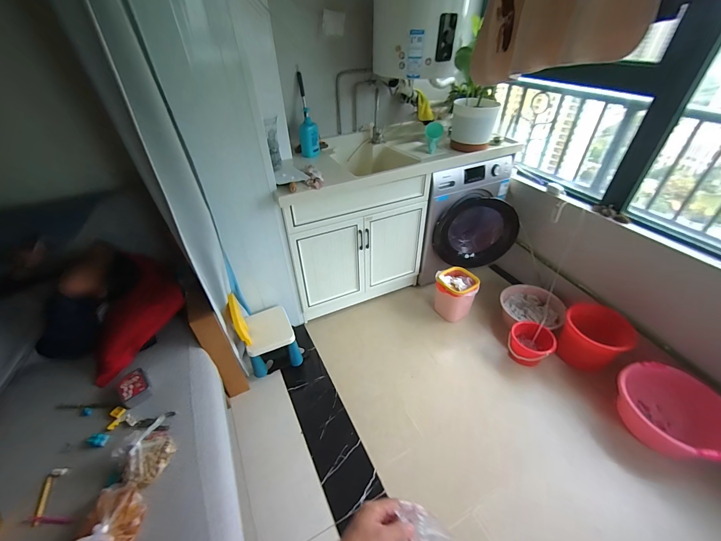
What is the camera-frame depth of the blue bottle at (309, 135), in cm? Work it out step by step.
Edges: (306, 106), (310, 158)
Actual span across the view ≈ 28.3 cm
Apparent span = √((310 − 306)² + (158 − 106)²) = 52 px
Focal length ≈ 310 px
Depth = focal length × actual span ÷ apparent span = 310 × 28.3 ÷ 52 = 168.7 cm
